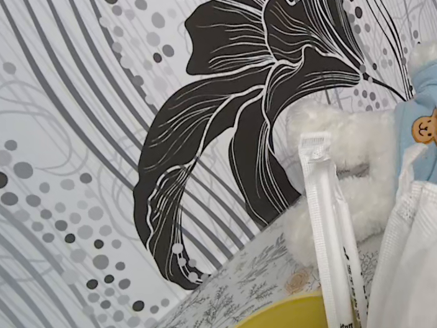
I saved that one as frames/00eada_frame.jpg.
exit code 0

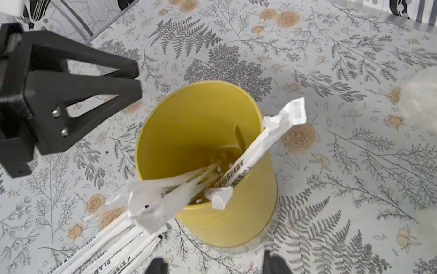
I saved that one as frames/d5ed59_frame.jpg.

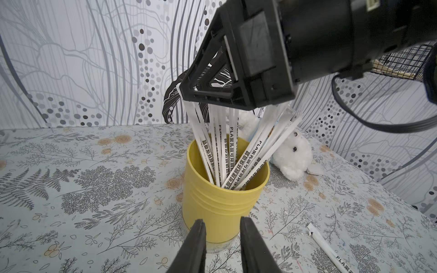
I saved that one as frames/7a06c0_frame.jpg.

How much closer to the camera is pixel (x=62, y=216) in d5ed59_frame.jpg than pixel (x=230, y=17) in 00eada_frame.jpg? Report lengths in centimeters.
8.8 cm
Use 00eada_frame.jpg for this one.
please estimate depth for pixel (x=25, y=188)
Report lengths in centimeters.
50.8 cm
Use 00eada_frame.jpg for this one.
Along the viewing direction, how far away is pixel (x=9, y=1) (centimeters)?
47.3 cm
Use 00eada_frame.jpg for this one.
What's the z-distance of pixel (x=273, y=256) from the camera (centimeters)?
50.3 cm
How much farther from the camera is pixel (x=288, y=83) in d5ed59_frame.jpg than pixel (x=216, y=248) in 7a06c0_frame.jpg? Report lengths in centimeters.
21.9 cm
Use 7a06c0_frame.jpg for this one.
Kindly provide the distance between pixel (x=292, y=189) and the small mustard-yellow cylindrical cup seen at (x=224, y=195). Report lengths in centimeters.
32.2 cm
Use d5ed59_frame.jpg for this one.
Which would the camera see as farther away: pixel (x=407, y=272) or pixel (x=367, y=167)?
pixel (x=367, y=167)
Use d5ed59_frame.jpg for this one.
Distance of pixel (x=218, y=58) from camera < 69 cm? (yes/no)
yes
